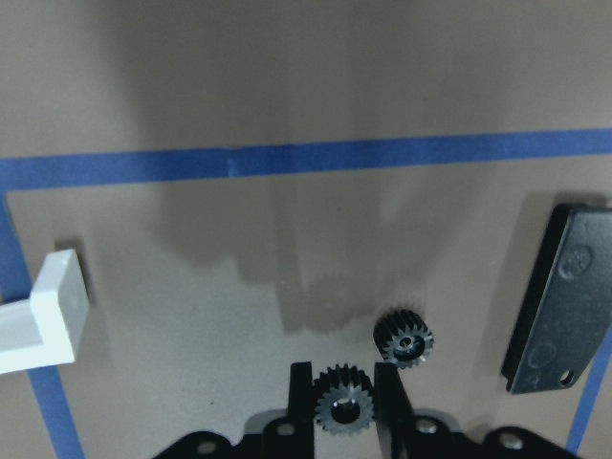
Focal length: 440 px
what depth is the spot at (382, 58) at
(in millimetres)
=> 138 mm
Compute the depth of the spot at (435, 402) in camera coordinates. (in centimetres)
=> 20.5 cm
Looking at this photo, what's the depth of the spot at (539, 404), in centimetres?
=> 22.1 cm
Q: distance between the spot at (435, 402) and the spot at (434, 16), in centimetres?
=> 16.2 cm
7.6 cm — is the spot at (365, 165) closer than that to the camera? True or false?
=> false
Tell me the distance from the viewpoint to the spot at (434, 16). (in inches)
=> 5.3 in
